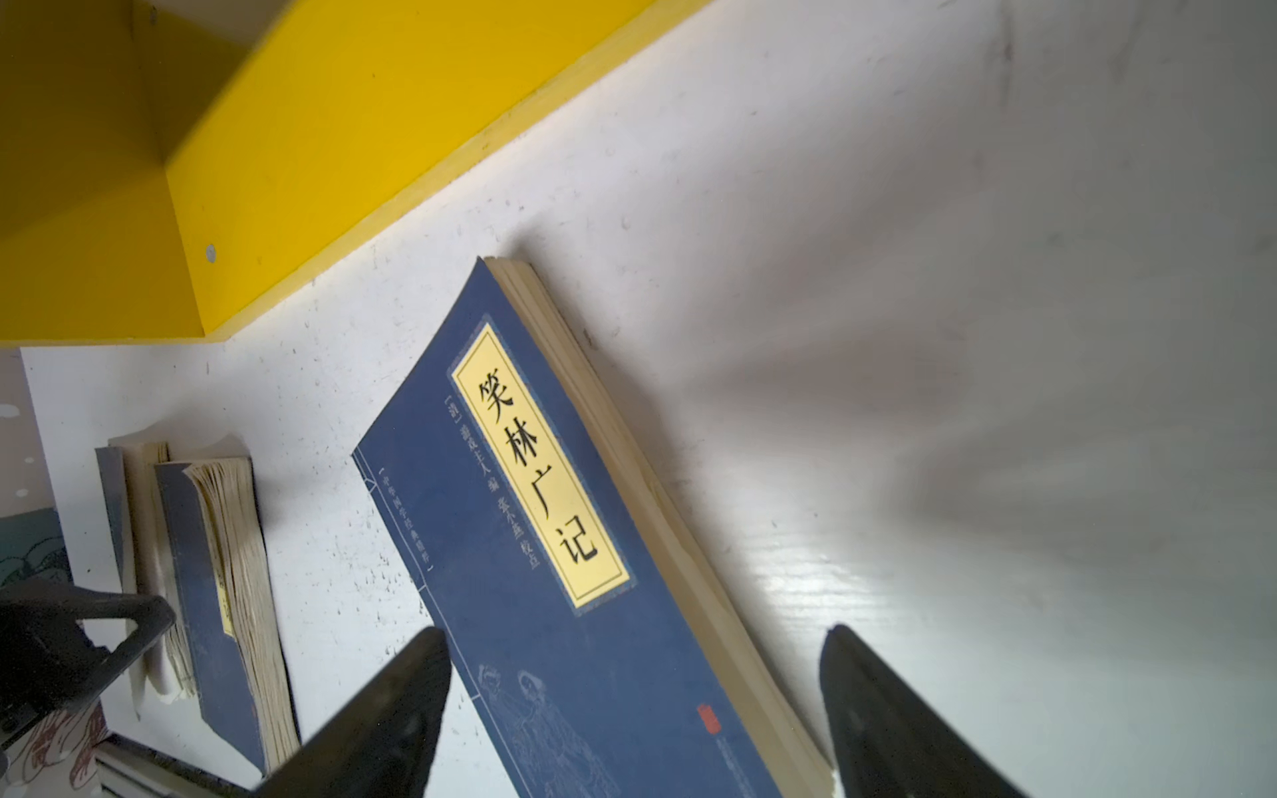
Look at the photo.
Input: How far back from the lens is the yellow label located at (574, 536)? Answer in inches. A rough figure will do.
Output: 6 inches
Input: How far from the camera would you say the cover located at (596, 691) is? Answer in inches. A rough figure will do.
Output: 6 inches
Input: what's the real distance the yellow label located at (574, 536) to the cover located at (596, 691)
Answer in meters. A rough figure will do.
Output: 0.05 meters
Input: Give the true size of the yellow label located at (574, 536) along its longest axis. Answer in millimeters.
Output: 93 millimeters
